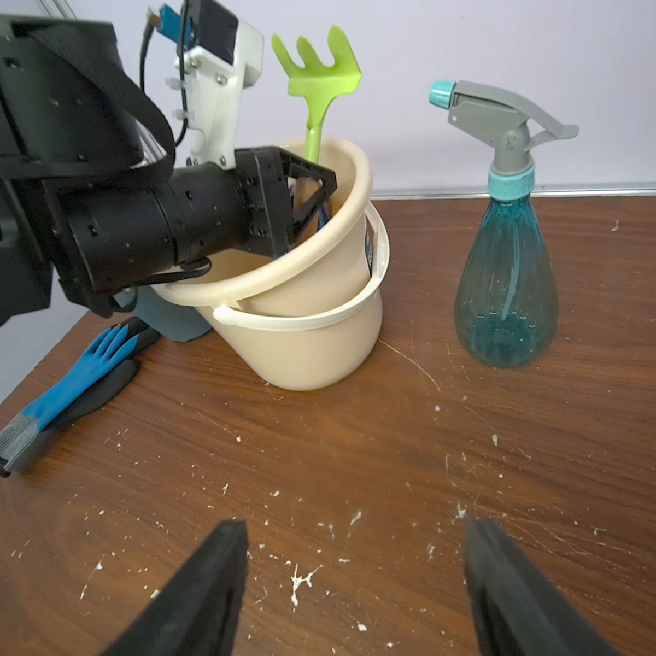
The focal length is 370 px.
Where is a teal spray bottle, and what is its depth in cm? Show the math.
Pixel: (505, 315)
Endpoints: (501, 89), (531, 359)
Span in pixels = √((531 − 501)² + (359 − 89)²) = 272 px
Physical span ≈ 21.7 cm
Depth = focal length × physical span ÷ span in pixels = 370 × 21.7 ÷ 272 = 29.5 cm
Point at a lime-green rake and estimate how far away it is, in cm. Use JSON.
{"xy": [319, 83], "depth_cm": 29.7}
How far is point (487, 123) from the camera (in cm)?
24.0
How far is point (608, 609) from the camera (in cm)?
24.3
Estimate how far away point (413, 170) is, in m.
0.58
